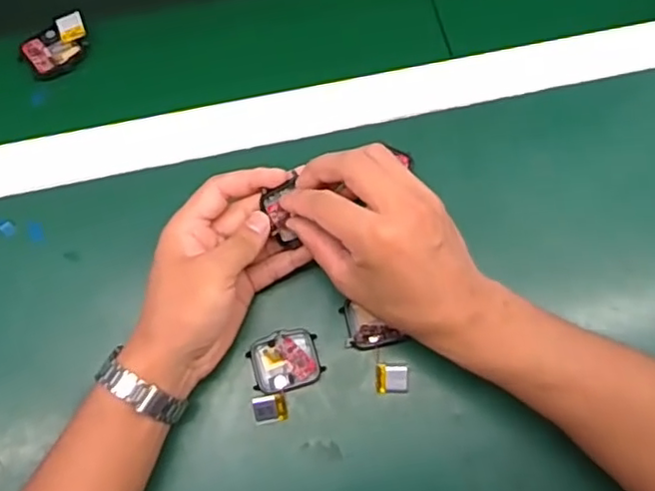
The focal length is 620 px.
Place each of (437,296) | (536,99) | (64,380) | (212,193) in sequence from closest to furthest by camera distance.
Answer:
(437,296)
(212,193)
(64,380)
(536,99)

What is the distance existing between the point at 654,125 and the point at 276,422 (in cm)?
35.7

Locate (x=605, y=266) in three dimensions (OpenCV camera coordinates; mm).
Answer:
(201, 15, 449)

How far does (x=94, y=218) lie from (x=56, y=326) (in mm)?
81

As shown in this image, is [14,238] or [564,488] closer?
[564,488]

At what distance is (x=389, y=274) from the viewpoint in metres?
0.342

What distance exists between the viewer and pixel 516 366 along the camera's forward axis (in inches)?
14.25

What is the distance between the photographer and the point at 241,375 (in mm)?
417

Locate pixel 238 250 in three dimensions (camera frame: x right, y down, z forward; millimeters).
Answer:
(-55, 3, 381)

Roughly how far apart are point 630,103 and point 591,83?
0.033 meters

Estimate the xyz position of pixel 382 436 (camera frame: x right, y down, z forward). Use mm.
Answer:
(37, 128, 415)

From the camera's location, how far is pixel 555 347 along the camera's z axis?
35.8 cm

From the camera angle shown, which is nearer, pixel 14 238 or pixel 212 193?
pixel 212 193

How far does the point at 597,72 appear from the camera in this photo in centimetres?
48.7

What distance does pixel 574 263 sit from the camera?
449 millimetres

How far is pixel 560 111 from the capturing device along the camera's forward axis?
1.565 feet

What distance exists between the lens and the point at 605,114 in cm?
47.6

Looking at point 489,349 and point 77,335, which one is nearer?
point 489,349

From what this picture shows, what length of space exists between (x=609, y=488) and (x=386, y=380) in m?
0.149

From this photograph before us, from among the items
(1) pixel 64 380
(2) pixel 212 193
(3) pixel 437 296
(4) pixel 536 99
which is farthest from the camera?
(4) pixel 536 99

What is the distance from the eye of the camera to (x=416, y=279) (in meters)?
0.344

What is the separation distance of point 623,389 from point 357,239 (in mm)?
174

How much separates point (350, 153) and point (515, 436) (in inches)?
8.46
